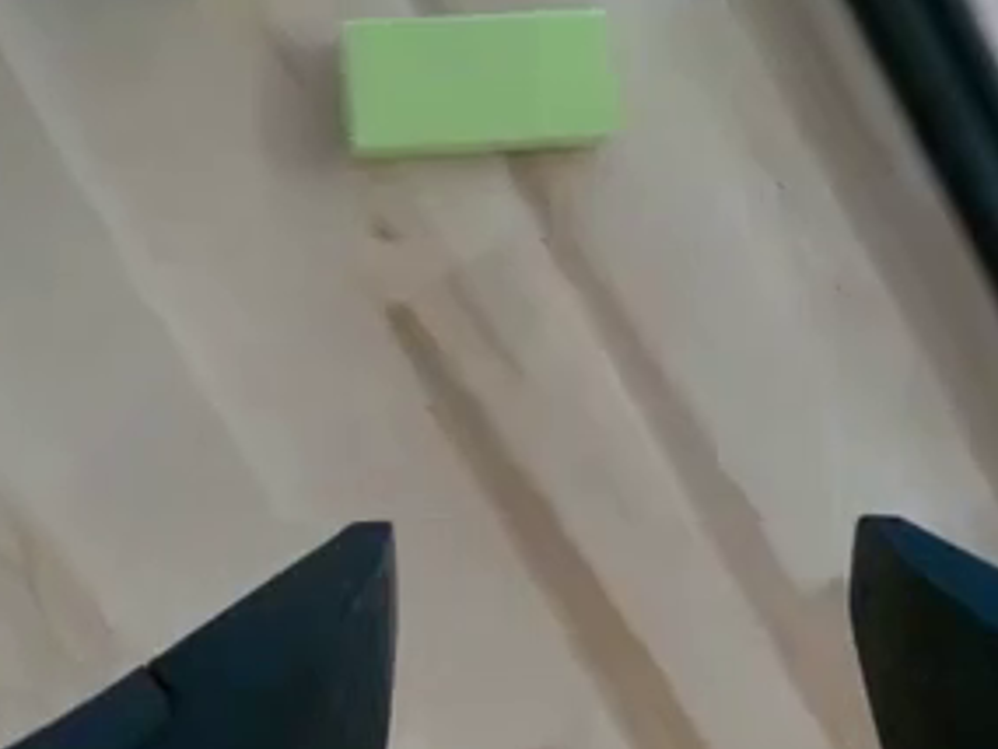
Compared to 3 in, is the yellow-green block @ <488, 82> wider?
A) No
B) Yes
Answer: A
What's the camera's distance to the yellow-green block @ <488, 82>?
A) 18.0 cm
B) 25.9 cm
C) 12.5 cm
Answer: B
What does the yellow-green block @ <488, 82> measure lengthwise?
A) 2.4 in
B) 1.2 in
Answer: A
